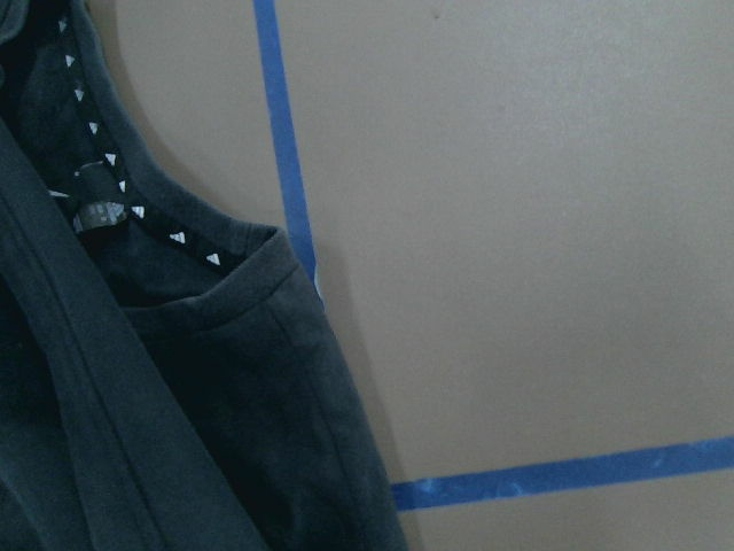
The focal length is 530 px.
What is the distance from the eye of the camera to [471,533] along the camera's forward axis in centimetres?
18.4

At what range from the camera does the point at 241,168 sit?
22.9 cm

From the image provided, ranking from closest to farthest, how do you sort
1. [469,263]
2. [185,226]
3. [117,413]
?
1. [117,413]
2. [469,263]
3. [185,226]

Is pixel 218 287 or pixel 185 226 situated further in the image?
pixel 185 226

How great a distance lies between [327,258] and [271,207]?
34mm

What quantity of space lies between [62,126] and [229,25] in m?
0.093

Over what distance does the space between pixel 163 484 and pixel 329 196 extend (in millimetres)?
121

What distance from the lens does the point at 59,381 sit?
0.189 m

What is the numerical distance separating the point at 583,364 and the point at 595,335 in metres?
0.011

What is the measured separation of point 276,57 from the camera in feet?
0.772

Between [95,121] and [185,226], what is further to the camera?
[95,121]

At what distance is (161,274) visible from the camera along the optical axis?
22.3 centimetres

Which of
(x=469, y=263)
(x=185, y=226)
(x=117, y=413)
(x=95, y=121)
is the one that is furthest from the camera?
(x=95, y=121)

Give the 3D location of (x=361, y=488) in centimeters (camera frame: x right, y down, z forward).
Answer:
(-0.2, 7.6, 18.9)

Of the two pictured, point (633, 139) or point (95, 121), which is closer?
point (633, 139)

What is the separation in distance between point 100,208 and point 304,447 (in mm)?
138

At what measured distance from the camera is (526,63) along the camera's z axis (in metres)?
0.210

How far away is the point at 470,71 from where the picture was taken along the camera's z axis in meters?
0.215

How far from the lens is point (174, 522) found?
0.527 ft

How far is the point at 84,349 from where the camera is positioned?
0.618 ft

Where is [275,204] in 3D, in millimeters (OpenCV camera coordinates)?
(-39, -29, 222)

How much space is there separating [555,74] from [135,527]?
216 mm

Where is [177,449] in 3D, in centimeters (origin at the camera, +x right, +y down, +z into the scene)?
(-6.3, 5.7, 17.4)
